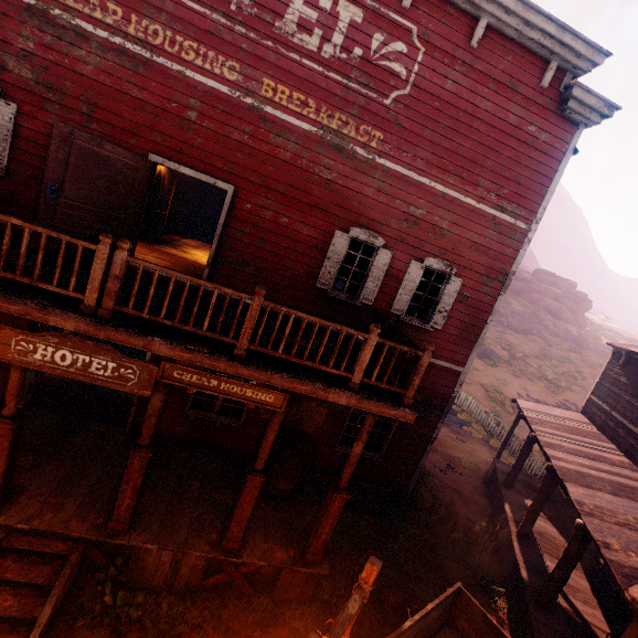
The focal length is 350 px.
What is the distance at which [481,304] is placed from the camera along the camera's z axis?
9.10m

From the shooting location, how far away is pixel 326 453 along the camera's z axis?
971 cm

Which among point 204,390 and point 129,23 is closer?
point 204,390

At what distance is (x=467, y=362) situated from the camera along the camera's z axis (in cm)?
946

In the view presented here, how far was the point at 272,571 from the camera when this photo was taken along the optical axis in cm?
716

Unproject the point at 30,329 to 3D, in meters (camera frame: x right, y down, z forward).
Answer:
(-4.24, 0.15, 5.35)

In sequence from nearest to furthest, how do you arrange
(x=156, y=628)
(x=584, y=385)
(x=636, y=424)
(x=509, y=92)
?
(x=156, y=628) → (x=509, y=92) → (x=636, y=424) → (x=584, y=385)

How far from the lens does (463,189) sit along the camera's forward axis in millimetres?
8252

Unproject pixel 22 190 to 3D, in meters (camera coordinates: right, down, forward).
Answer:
(-5.90, -2.57, 7.22)

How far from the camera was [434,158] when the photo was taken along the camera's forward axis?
8.00 m

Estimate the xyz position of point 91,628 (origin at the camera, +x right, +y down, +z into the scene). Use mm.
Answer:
(-3598, 4899, 5764)

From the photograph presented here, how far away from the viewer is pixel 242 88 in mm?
7204

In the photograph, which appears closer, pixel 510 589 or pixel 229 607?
pixel 229 607

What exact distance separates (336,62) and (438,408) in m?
8.75

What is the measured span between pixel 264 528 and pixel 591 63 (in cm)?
1241

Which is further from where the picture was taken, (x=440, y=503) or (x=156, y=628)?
(x=440, y=503)

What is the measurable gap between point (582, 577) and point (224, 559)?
9613 mm

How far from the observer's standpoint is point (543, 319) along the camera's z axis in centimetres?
4555

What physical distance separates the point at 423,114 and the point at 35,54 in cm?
763

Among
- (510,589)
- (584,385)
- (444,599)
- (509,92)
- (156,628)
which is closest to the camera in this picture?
(156,628)

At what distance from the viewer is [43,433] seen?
25.8ft

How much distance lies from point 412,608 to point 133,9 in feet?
43.8

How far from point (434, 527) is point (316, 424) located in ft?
17.2
